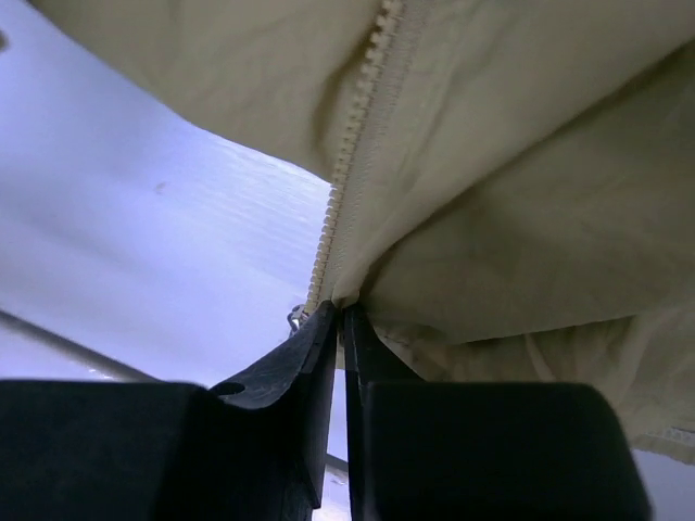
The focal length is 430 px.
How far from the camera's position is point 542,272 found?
0.120 metres

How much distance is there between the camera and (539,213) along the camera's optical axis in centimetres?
11.4

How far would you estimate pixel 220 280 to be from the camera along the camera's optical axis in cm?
16.3

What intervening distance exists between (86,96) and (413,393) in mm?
153

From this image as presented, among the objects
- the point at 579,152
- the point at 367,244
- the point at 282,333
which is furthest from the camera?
the point at 282,333

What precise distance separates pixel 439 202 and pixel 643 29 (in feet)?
0.186

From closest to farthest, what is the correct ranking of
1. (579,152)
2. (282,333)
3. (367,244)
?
(579,152) → (367,244) → (282,333)

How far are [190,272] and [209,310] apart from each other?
0.018 meters

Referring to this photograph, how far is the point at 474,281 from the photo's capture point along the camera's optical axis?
0.127 m

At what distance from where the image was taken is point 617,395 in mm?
131

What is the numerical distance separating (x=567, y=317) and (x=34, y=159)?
19.2 cm

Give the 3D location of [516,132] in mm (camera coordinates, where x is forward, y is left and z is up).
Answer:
(101, -38, 30)

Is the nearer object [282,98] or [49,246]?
[282,98]

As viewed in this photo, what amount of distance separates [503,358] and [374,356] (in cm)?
6.5

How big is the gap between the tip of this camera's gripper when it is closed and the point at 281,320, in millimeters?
29

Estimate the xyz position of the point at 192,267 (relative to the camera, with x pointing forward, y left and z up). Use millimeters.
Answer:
(163, 63, -4)

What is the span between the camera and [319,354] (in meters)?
0.100

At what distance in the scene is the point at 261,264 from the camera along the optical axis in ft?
0.503

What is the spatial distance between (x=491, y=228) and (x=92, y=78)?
0.431 feet

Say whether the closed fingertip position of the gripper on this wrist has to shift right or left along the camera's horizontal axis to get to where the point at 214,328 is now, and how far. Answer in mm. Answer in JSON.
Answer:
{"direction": "left", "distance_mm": 54}

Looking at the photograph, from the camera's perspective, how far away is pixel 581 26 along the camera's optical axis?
88 millimetres

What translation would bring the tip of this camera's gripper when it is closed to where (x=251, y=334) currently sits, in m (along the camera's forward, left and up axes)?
(0.025, 0.037, -0.013)

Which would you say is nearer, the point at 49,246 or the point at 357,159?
the point at 357,159

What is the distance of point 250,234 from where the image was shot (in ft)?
0.485

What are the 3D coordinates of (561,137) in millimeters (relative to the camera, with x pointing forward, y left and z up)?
(104, -50, 30)

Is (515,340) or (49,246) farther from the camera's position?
(49,246)

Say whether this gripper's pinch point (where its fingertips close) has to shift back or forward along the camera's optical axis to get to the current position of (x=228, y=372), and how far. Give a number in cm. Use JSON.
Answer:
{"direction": "forward", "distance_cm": 4.1}
